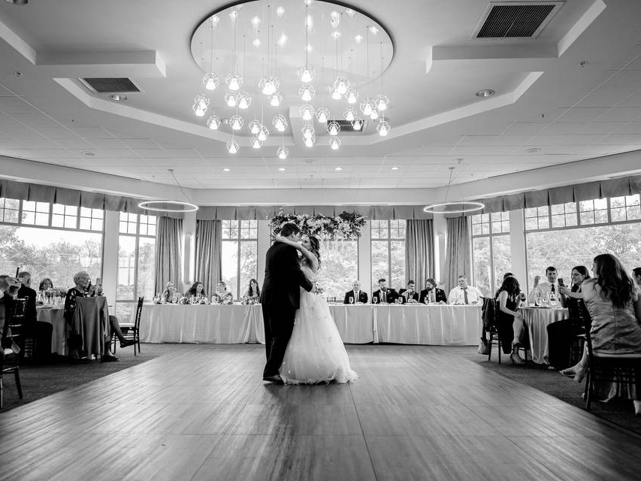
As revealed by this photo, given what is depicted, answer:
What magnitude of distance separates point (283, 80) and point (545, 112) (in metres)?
3.95

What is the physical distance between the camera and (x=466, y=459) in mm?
2667

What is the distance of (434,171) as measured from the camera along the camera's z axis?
35.6 ft

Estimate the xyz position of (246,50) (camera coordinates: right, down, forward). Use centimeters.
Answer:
(-88, -225, 537)

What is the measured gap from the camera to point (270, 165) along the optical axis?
401 inches

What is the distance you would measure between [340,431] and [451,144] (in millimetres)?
6669

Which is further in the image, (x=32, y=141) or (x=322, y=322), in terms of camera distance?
(x=32, y=141)

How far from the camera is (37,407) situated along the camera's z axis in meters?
3.94

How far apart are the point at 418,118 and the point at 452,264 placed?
6272 mm

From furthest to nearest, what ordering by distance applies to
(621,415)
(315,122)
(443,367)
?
(315,122) → (443,367) → (621,415)

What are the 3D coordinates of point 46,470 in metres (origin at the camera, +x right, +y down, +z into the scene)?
(-1.50, 1.26, 2.47)

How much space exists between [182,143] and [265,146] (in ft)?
4.89

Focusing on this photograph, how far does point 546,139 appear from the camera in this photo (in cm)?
833

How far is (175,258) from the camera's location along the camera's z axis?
504 inches

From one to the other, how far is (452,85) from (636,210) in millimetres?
6236

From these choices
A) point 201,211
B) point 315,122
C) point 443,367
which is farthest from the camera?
point 201,211

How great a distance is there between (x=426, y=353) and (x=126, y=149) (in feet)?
22.4

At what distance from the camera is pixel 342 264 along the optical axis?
13448mm

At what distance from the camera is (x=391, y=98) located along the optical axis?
22.0 feet

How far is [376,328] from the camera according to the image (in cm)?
895

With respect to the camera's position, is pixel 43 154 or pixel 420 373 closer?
pixel 420 373

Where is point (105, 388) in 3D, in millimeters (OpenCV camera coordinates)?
(-2277, 1572, 4769)

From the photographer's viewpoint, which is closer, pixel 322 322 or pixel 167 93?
pixel 322 322
